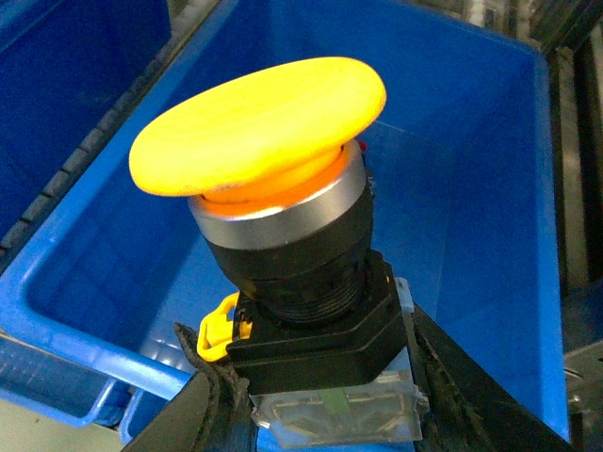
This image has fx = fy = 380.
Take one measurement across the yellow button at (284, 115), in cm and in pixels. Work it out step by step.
Physical size ≈ 4.6 cm
Edges: (130, 170), (381, 81)
Size in pixels = sqrt((381 - 130)^2 + (170 - 81)^2) = 266 px
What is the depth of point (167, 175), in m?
0.059
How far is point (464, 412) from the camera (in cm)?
6.4
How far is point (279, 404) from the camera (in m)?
0.083
